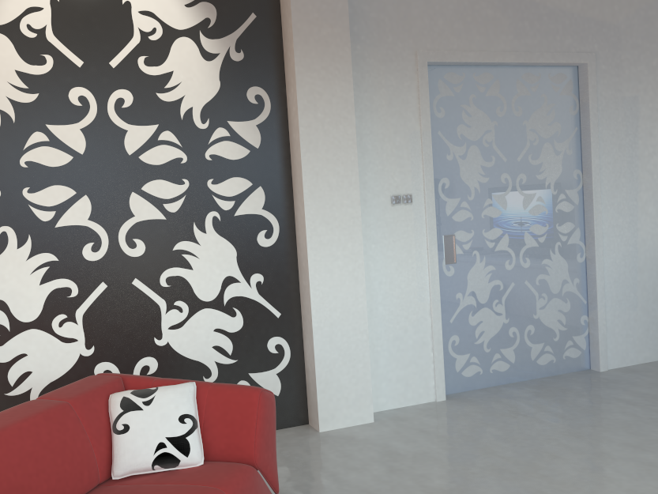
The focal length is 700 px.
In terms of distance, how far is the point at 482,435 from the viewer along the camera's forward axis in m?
4.39

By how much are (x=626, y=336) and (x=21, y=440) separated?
484 cm

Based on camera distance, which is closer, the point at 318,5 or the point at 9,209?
the point at 9,209

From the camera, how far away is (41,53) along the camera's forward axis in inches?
162

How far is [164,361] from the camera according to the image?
14.6 feet

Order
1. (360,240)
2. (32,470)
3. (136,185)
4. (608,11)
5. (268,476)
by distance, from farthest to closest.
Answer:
(608,11) → (360,240) → (136,185) → (268,476) → (32,470)

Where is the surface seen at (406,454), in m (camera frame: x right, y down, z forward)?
(0.46, 1.23, 4.14)

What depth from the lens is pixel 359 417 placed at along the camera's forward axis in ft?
15.6

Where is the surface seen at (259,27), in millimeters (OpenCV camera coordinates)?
(-458, -1444, 4601)

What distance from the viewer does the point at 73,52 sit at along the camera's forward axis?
13.7 ft

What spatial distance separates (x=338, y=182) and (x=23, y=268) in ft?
6.65

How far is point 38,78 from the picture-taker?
4.10 meters

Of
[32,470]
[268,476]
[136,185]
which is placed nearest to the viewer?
[32,470]

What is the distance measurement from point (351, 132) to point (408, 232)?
89cm

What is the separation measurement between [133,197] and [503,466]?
2690 mm

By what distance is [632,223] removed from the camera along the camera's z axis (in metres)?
5.84

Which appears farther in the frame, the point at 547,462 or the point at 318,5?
the point at 318,5

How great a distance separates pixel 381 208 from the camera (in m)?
4.98

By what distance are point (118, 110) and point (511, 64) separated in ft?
9.75

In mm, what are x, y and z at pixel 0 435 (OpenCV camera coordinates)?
(-1247, 713, 2616)

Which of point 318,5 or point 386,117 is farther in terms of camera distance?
point 386,117

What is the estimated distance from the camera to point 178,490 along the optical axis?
280cm

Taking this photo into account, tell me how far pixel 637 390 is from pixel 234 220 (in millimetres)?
3176
